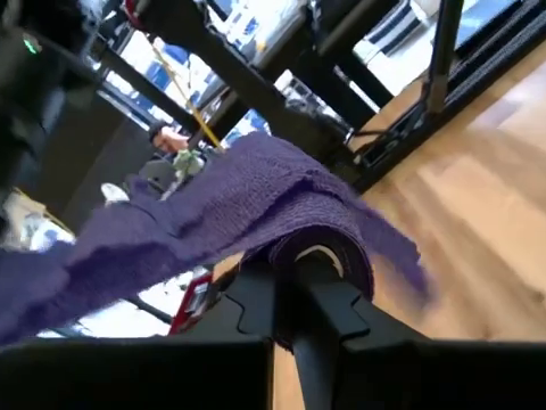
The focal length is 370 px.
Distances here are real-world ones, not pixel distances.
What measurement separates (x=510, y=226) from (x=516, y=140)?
0.113 m

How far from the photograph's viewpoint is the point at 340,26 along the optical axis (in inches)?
32.34

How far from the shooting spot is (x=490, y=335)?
0.320m

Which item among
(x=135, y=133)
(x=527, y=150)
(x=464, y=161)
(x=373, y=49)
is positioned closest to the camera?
(x=527, y=150)

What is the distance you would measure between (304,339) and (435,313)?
1.090ft

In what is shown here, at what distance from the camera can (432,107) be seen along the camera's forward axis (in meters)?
0.523

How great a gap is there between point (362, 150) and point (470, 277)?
0.312 metres

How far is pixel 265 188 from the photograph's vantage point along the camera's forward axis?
11.1 centimetres

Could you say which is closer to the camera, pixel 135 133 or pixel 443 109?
pixel 443 109

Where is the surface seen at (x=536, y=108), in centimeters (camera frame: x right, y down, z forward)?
(28.8, -10.6, 42.9)

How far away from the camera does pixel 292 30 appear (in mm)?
839

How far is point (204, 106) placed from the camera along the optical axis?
1.000 m

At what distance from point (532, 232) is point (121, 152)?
3413mm

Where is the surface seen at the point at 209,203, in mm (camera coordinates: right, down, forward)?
(-21, -1, 120)

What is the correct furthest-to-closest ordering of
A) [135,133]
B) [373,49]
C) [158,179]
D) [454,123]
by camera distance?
[135,133]
[373,49]
[158,179]
[454,123]

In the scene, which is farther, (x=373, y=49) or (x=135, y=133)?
(x=135, y=133)

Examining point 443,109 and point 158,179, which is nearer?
point 443,109

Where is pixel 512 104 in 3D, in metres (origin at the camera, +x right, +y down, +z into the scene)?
(0.283, -0.119, 0.460)

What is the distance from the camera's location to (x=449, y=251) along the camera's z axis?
401 mm

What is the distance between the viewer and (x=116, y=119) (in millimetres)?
3205

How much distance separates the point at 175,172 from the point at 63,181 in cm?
180.2

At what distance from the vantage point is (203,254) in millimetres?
116

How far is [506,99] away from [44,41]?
49.6 cm
